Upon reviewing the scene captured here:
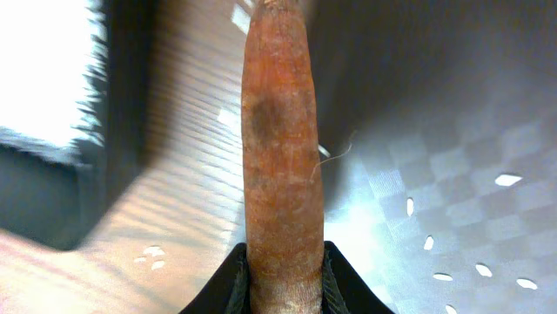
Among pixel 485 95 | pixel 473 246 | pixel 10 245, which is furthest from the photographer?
pixel 10 245

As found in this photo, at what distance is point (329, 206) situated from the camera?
0.13 meters

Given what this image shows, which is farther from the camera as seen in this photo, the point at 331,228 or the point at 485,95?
the point at 331,228

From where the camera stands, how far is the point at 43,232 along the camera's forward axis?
118mm

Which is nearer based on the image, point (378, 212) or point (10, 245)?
point (378, 212)

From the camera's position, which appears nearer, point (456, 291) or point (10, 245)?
point (456, 291)

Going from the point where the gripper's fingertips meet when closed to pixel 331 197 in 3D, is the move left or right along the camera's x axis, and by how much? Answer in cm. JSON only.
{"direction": "right", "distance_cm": 2.3}

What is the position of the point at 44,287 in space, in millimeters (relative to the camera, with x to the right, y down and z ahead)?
(-173, 95, 205)

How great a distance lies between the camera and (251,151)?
2.91 inches

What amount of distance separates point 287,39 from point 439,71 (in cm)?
5.9

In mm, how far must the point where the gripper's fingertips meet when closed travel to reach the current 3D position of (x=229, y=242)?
64

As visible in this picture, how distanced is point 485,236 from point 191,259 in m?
0.15

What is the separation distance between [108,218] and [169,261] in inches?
1.68

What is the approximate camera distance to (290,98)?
0.07m

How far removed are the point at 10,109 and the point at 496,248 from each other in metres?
0.23

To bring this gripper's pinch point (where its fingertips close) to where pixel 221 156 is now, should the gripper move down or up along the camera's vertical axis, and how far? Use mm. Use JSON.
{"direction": "up", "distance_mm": 34}

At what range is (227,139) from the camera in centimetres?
12.5

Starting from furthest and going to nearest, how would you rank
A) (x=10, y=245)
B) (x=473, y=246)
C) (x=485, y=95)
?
(x=10, y=245)
(x=473, y=246)
(x=485, y=95)

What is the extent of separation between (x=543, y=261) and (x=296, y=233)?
4.63 inches

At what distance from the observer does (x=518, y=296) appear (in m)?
0.13

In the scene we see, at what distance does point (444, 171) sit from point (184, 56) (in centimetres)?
11.3

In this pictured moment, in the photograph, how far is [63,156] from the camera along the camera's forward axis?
5.67 inches

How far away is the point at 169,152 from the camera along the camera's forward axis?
0.13 metres

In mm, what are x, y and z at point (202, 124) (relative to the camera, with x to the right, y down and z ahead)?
(-35, -15, 125)

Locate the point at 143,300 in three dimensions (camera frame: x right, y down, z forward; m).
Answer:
(-0.093, 0.096, 0.189)

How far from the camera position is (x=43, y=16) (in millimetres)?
115

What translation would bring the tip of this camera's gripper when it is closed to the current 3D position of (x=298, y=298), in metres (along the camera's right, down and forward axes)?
(0.006, 0.003, -0.021)
